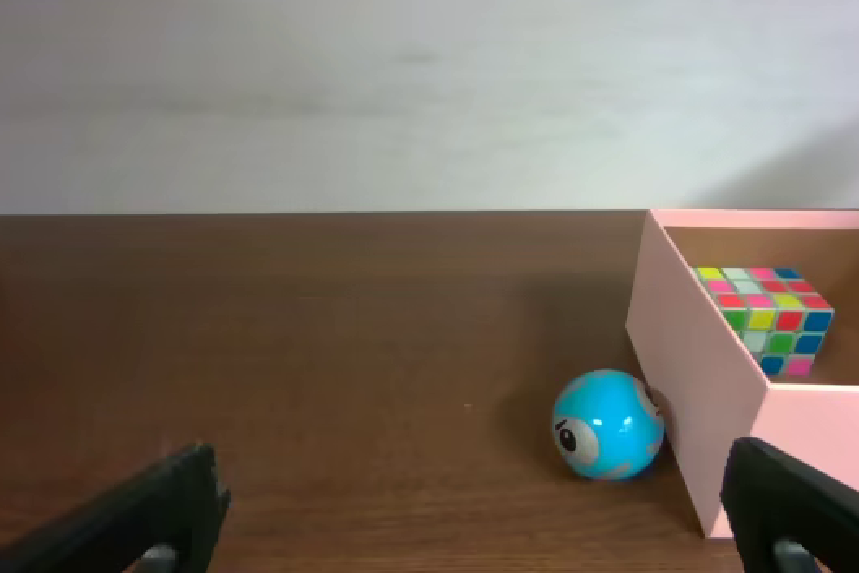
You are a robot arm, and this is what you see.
In this photo, with respect to the multicoloured puzzle cube at (778, 314), does the blue ball appear left or right?
Left.

Does the blue ball measure narrower than 1 inch? Answer yes or no.
No.

With the multicoloured puzzle cube at (778, 314) as the fixed target, is the blue ball moved down or up in the image?
Up.

